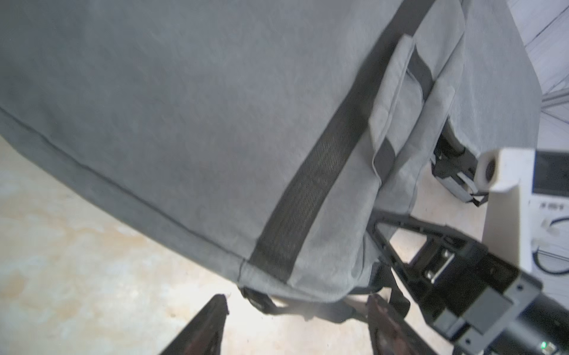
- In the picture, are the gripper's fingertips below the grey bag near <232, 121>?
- yes
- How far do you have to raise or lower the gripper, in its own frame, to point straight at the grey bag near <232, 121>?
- 60 millimetres up
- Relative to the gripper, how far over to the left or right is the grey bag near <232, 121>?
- 38 millimetres to the left
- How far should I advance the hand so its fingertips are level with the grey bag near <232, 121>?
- approximately 78 millimetres
